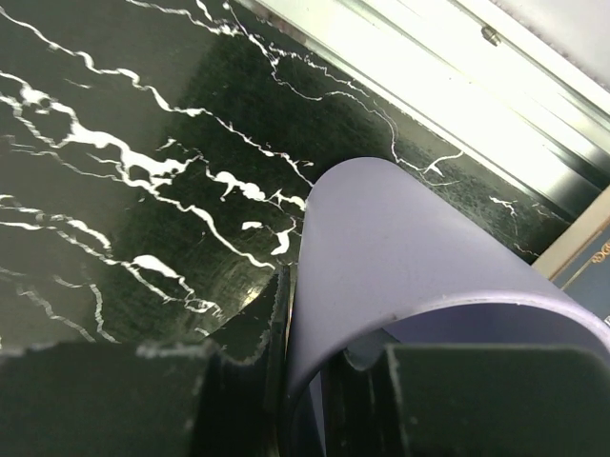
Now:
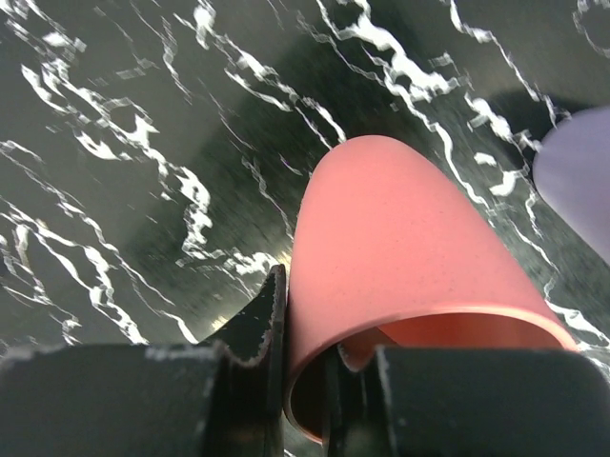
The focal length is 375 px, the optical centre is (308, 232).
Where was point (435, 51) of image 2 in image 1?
[159, 140]
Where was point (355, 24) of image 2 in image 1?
[70, 133]
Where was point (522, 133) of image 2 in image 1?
[278, 193]
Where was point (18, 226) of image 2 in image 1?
out of view
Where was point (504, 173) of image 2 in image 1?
[278, 234]
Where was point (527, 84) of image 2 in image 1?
[259, 146]
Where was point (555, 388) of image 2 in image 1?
on the gripper
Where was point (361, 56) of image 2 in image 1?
[90, 162]
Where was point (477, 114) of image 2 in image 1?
[226, 187]
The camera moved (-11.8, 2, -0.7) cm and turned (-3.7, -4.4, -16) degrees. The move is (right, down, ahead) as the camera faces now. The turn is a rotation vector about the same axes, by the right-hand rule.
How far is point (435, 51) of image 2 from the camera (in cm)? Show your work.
Match in image 1: (159, 140)
Lens distortion: small
Without the rotation = (159, 140) rotated by (3.7, 4.4, 16) degrees = (222, 83)
Shift in x = 222 - 435 = -213 px
Pixels from centre = 222 - 308 = -86 px
Depth = (focal length · move right - pixels from centre · move ahead) / shift = (375 · (-11.8) - (-86) · (-0.7)) / (-213) = (-4425 - 60.2) / (-213) = -4485.2 / (-213) = 21.1 cm
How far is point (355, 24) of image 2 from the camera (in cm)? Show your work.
Match in image 1: (70, 133)
Lens distortion: small
Without the rotation = (70, 133) rotated by (3.7, 4.4, 16) degrees = (142, 54)
Shift in x = 142 - 355 = -213 px
Pixels from centre = 142 - 308 = -166 px
Depth = (focal length · move right - pixels from centre · move ahead) / shift = (375 · (-11.8) - (-166) · (-0.7)) / (-213) = (-4425 - 116.2) / (-213) = -4541.2 / (-213) = 21.3 cm
